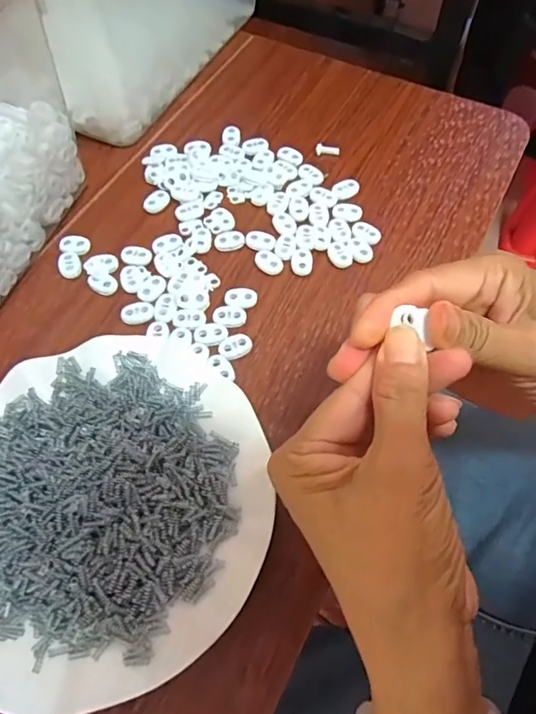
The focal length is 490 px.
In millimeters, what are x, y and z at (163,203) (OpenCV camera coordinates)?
(-83, -122, 385)

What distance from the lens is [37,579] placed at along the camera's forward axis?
241mm

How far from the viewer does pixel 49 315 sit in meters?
0.342

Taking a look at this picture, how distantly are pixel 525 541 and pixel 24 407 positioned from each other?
375 millimetres

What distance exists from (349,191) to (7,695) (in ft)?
1.234

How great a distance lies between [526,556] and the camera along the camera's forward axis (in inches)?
14.71

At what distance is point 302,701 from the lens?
35.6 cm

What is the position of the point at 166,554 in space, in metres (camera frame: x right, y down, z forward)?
(-0.053, 0.102, 0.251)

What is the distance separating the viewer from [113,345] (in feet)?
0.996

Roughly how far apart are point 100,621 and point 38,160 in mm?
294

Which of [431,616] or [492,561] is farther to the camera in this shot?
[492,561]

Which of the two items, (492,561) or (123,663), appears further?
(492,561)

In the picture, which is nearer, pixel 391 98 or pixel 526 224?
pixel 391 98

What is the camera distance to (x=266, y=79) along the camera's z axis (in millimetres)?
460

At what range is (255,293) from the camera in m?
0.342

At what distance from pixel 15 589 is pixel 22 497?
4.5 cm

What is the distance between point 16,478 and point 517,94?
1.302 m

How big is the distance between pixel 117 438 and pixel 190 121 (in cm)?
29.9

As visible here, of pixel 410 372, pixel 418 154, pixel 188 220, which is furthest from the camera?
pixel 418 154

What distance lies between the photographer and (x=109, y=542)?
25.3 cm

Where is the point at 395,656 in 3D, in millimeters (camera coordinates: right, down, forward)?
(43, 100, 162)

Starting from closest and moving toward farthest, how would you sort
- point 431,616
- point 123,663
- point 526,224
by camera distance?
point 431,616, point 123,663, point 526,224

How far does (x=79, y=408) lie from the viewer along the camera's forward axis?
0.939ft
